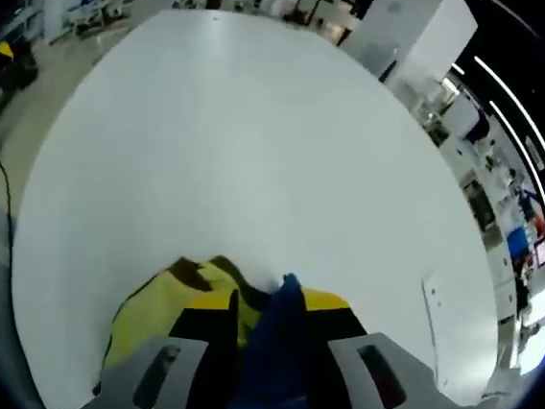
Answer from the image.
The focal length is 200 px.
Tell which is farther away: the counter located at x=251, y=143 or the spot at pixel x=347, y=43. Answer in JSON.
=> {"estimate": "spot at pixel x=347, y=43"}
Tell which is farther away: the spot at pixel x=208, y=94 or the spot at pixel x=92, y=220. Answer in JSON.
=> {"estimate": "spot at pixel x=208, y=94"}
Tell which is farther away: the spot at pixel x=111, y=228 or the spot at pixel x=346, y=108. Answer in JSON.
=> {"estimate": "spot at pixel x=346, y=108"}
